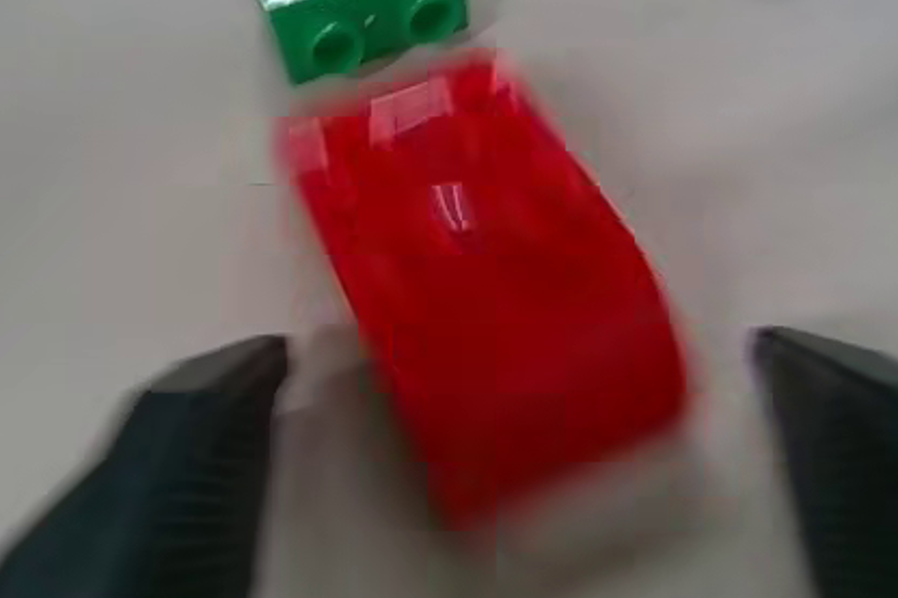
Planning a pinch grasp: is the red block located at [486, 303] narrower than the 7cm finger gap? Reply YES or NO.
YES

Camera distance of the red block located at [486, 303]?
about 9.0cm

